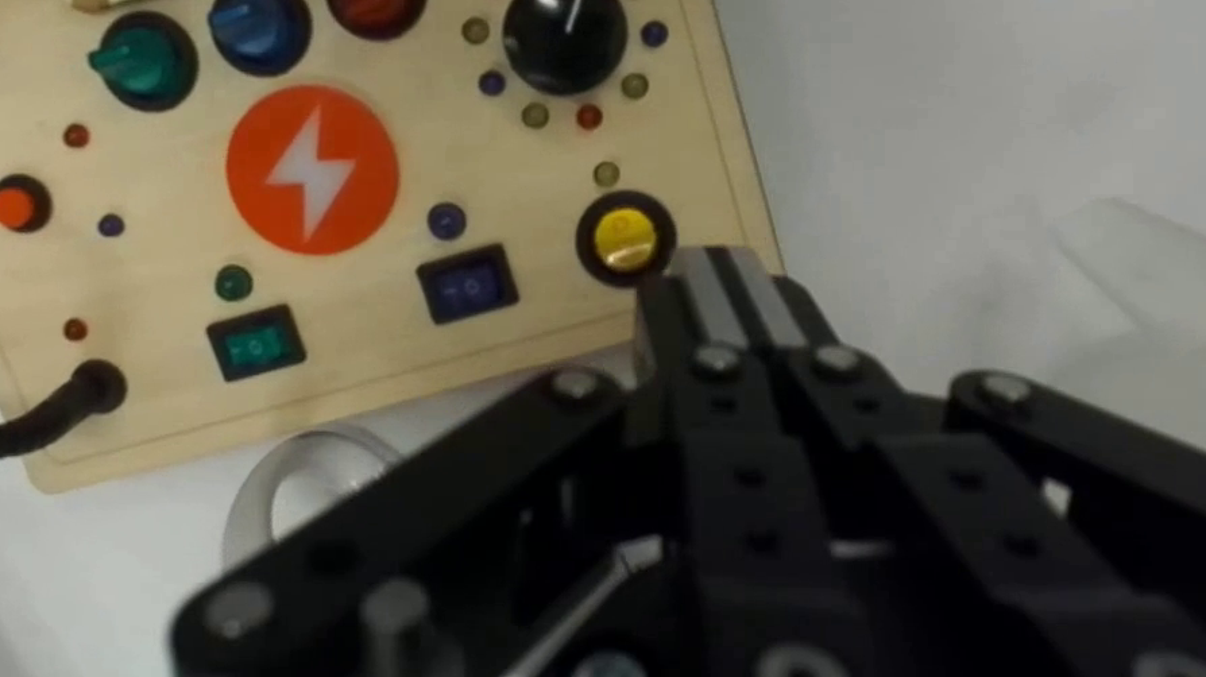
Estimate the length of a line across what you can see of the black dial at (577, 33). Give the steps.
Real span ≈ 2.6 cm
Endpoints: (503, 33), (626, 33)
Span in pixels = 626 - 503 = 123 px
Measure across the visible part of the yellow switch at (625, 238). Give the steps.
Real span ≈ 1.5 cm
Endpoints: (625, 208), (625, 274)
Span in pixels = 274 - 208 = 66 px
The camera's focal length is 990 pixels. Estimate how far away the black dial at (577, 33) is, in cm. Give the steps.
Distance from the camera = focal length · real span / span in pixels = 990 · 2.6 / 123 = 20.9 cm
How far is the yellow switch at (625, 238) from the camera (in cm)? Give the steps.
Distance from the camera = focal length · real span / span in pixels = 990 · 1.5 / 66 = 22.5 cm
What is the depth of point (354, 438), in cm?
26.2
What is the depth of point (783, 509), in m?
0.09
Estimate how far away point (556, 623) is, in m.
0.12
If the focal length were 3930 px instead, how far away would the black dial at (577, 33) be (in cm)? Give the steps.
Distance from the camera = focal length · real span / span in pixels = 3930 · 2.6 / 123 = 83.1 cm
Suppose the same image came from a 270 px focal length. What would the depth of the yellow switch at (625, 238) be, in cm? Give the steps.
Distance from the camera = focal length · real span / span in pixels = 270 · 1.5 / 66 = 6.1 cm
